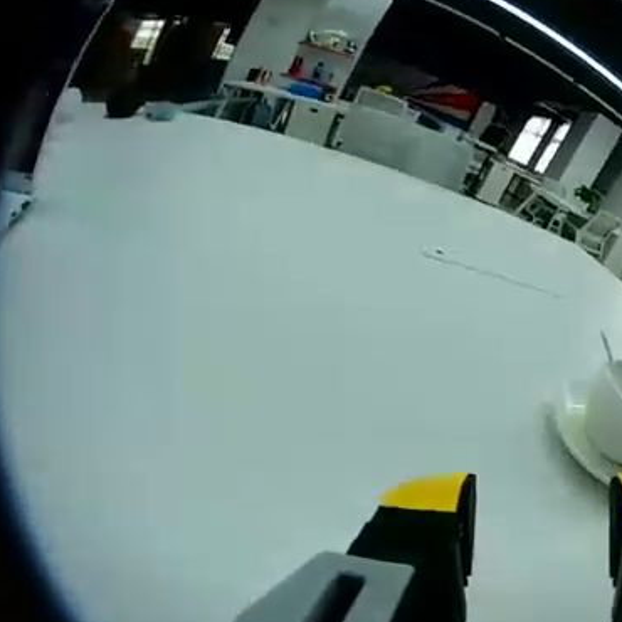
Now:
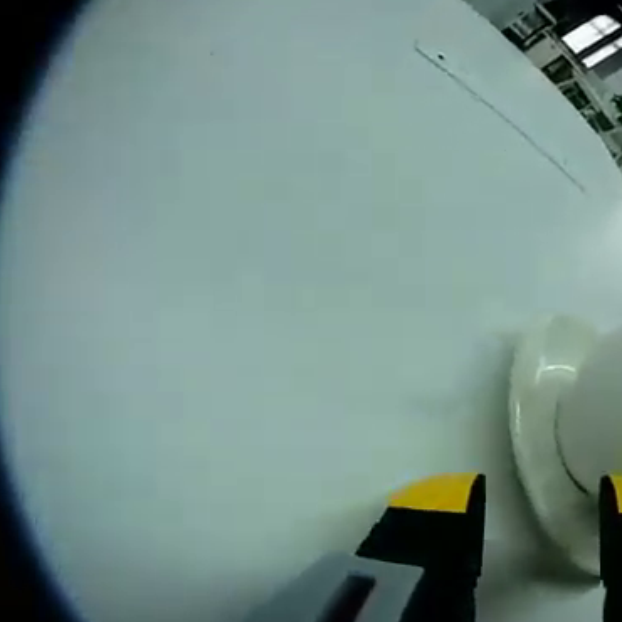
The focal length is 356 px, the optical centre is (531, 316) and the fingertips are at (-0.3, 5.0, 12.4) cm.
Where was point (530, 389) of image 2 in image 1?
[566, 419]
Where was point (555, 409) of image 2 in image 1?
[583, 425]
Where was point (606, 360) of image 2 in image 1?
[595, 391]
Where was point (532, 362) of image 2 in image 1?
[563, 407]
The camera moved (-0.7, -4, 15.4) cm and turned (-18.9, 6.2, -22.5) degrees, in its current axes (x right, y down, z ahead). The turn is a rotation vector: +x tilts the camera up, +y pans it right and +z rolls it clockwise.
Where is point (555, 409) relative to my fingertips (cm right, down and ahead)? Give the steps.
In image 1: (583, 425)
Lens distortion: too large to triangulate
Depth: about 18.1 cm
Right of the camera = (x - centre x) * depth / focal length = (555 - 531) * 18.1 / 356 = 1.2 cm
Down from the camera = (y - centre y) * depth / focal length = (409 - 316) * 18.1 / 356 = 4.7 cm
From the fingertips = (right, down, depth) - fingertips = (1.2, 4.7, 18.1) - (-0.3, 5.0, 12.4) = (1.5, -0.3, 5.7) cm
Between the fingers? no
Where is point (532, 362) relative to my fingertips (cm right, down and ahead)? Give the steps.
In image 1: (563, 407)
Lens distortion: too large to triangulate
Depth: about 18.3 cm
Right of the camera = (x - centre x) * depth / focal length = (532 - 531) * 18.3 / 356 = 0.1 cm
Down from the camera = (y - centre y) * depth / focal length = (362 - 316) * 18.3 / 356 = 2.4 cm
From the fingertips = (right, down, depth) - fingertips = (0.1, 2.4, 18.3) - (-0.3, 5.0, 12.4) = (0.4, -2.6, 5.9) cm
Between the fingers? no
